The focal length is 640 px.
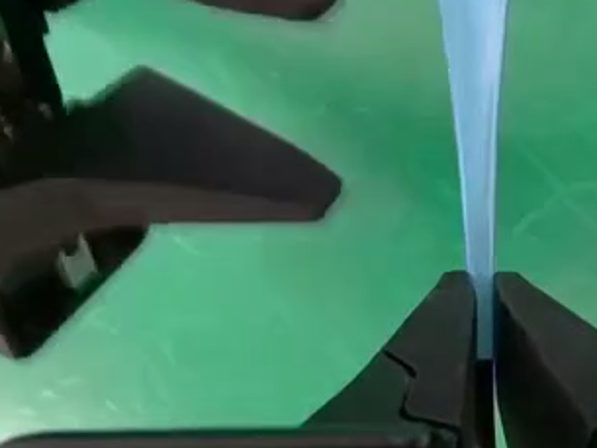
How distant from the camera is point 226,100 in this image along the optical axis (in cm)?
28.6

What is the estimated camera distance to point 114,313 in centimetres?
32.3

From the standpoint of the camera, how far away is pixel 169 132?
15.9 cm

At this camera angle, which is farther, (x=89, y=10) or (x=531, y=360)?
(x=89, y=10)

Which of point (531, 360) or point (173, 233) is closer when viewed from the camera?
point (531, 360)

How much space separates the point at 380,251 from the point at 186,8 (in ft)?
0.58

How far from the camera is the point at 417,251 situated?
0.20 m

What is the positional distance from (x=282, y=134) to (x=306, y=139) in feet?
0.04

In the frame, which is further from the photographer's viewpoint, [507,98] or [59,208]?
[507,98]

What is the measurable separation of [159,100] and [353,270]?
87 millimetres

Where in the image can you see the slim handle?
(474, 67)

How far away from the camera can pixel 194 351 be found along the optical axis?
0.28 metres

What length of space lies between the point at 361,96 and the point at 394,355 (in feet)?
0.55

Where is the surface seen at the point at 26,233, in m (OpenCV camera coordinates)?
(-0.059, 0.002, 0.155)

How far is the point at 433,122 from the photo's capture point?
8.04 inches

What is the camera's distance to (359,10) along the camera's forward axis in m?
0.24

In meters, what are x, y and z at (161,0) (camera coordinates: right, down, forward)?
(-0.068, -0.114, 0.337)

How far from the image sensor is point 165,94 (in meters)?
0.17
